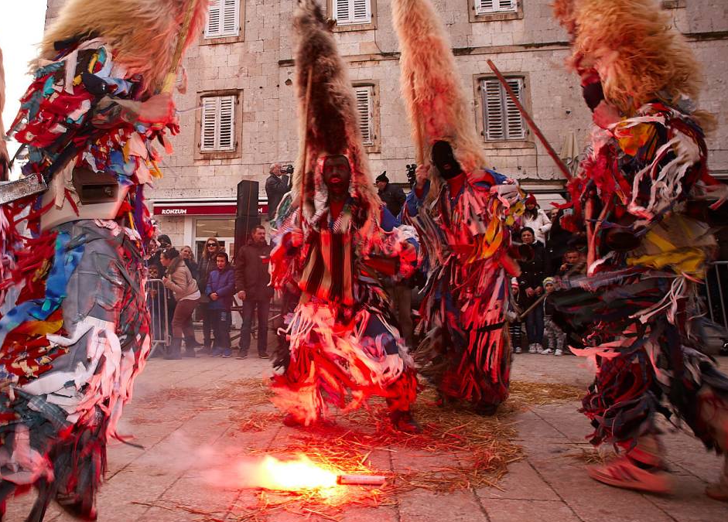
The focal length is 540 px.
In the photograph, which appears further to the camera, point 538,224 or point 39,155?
point 538,224

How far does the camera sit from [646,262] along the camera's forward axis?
102 inches

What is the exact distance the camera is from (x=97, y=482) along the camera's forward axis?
6.27 ft

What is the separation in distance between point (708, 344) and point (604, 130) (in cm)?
112

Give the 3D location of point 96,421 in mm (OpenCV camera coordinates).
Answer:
(-894, 534, 1755)

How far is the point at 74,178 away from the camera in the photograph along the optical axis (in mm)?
1991

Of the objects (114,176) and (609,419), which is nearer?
(114,176)

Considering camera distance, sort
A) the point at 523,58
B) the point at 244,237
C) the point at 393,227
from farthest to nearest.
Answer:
the point at 523,58 → the point at 244,237 → the point at 393,227

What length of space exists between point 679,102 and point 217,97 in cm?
1421

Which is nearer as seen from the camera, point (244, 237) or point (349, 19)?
point (244, 237)

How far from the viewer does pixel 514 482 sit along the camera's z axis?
259cm

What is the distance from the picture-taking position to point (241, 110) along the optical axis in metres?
14.9

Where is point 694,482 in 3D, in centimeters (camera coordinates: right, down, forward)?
(151, 102, 261)

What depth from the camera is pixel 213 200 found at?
14671mm

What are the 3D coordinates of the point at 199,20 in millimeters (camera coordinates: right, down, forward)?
(-786, -1152, 2492)

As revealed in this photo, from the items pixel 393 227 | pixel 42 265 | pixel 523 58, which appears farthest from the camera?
pixel 523 58

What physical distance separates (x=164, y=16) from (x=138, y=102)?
423 mm

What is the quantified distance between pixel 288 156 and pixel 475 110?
5.16 metres

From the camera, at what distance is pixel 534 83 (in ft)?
46.5

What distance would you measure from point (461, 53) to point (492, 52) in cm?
81

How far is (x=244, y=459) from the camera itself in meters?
2.84

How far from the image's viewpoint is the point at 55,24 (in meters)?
2.13

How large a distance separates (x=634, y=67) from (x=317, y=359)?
2.44 metres
